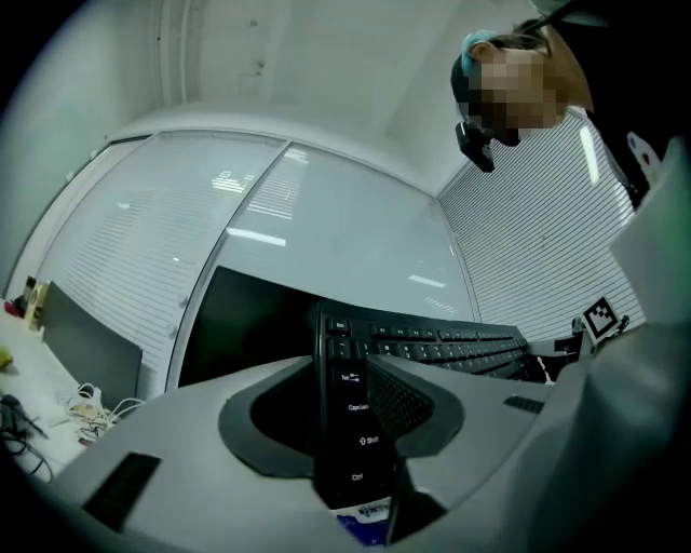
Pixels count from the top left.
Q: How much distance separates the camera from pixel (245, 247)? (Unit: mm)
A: Roughly 527 mm
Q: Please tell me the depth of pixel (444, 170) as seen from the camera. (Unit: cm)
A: Roughly 111.9 cm
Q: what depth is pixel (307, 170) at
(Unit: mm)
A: Roughly 863 mm
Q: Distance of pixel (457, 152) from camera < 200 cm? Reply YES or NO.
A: YES
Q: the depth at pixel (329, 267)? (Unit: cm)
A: Roughly 60.2 cm
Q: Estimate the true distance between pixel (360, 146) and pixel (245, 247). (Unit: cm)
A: Roughly 121.1 cm
